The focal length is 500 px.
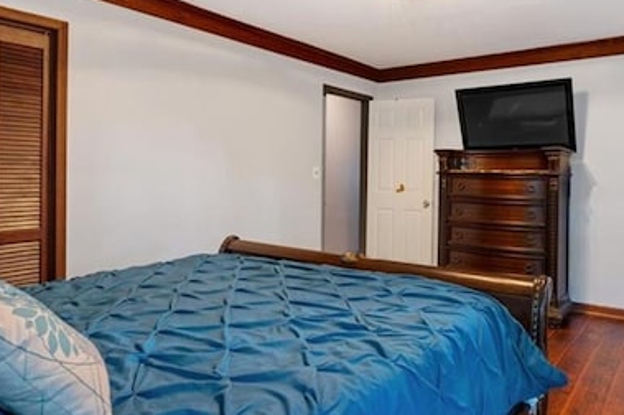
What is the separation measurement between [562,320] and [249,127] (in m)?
2.96

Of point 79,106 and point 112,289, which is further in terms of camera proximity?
point 79,106

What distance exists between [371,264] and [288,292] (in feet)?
1.93

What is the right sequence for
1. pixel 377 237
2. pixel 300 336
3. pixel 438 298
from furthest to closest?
pixel 377 237 > pixel 438 298 > pixel 300 336

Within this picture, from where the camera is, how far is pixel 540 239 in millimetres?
3809

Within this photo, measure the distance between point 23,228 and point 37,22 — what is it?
1.13 m

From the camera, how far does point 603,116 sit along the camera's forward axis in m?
3.94

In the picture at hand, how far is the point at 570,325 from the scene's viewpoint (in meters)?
3.84

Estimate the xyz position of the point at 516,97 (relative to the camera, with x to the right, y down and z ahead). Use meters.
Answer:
(1.83, -0.98, 4.20)

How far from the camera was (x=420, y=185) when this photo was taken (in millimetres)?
4949

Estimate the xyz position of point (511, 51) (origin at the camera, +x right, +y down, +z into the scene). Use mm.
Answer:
(1825, -1422, 4285)

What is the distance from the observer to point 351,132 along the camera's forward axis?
5.72 m

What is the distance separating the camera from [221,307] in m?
1.80

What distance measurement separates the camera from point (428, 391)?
130cm

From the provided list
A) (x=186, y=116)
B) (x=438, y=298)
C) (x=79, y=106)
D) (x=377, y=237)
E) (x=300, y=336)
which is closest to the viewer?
(x=300, y=336)

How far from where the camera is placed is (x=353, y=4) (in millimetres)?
3285

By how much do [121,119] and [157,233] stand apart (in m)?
0.78

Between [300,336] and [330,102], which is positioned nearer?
[300,336]

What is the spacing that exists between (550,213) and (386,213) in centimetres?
182

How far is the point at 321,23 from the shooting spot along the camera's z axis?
3764 mm

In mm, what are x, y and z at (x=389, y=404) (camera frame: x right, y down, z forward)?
(184, 452, 1167)

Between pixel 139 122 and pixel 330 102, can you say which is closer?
pixel 139 122

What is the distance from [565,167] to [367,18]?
2.05m
